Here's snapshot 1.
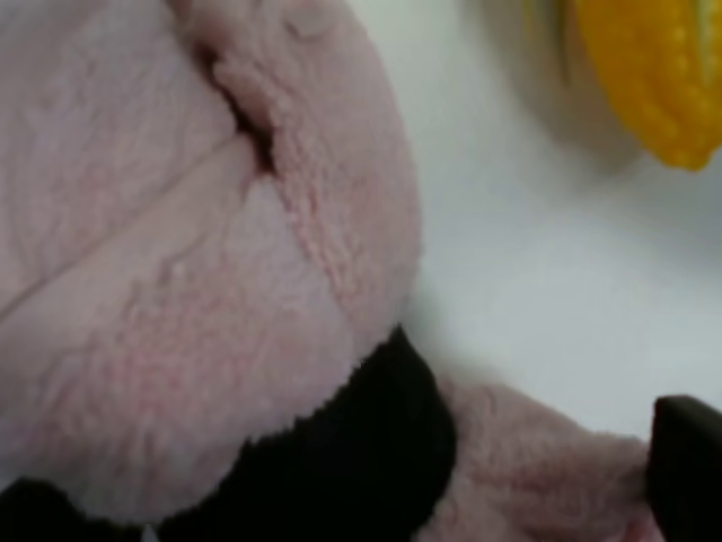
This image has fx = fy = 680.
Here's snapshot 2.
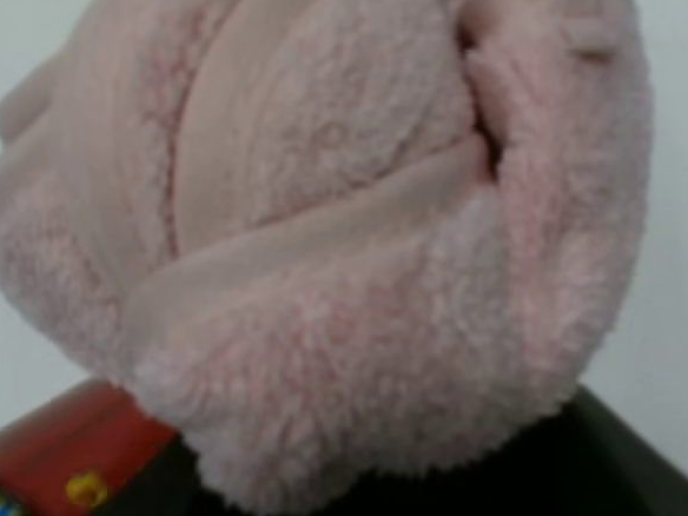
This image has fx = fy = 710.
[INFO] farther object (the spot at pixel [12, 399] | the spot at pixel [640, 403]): The spot at pixel [12, 399].
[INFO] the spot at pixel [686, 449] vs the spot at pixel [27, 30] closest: The spot at pixel [686, 449].
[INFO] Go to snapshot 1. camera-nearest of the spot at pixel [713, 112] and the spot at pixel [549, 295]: The spot at pixel [713, 112].
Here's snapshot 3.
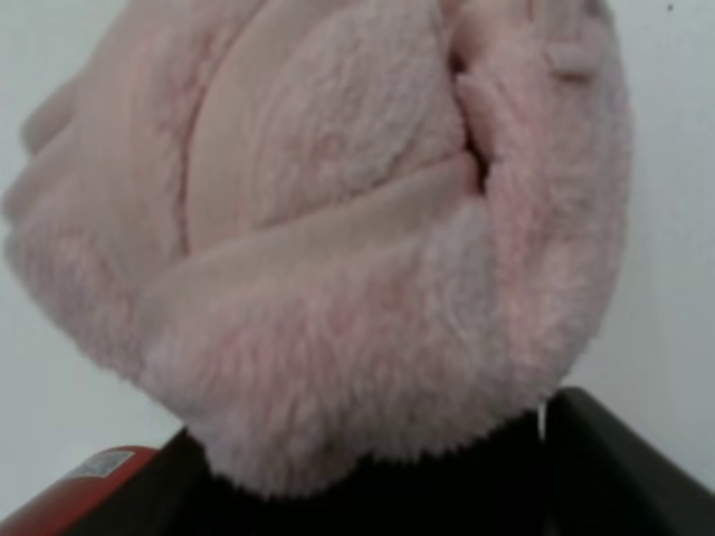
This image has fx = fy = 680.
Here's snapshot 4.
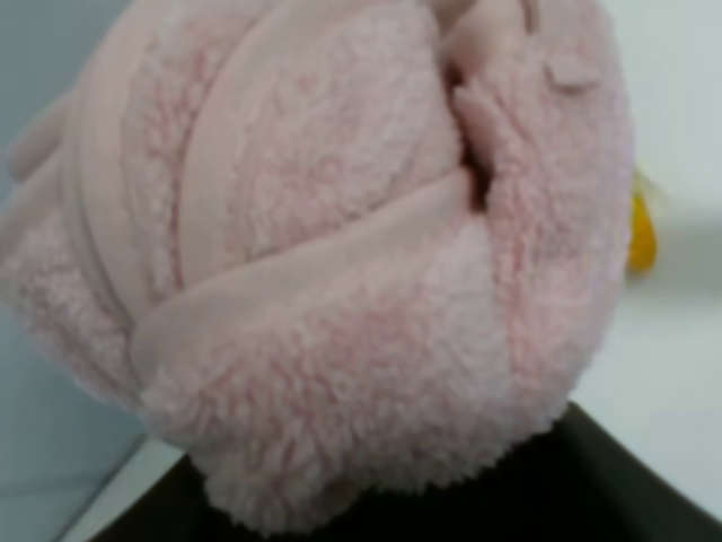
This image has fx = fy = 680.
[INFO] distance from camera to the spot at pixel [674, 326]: 40.9 centimetres.
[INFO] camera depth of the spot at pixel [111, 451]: 46.8 centimetres.
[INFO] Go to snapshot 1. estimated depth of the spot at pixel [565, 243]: 14.0 centimetres.
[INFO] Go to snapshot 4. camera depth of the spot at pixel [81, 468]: 45.7 centimetres.
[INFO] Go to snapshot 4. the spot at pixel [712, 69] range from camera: 44.7 centimetres.
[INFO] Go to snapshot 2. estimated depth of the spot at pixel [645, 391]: 20.5 centimetres.
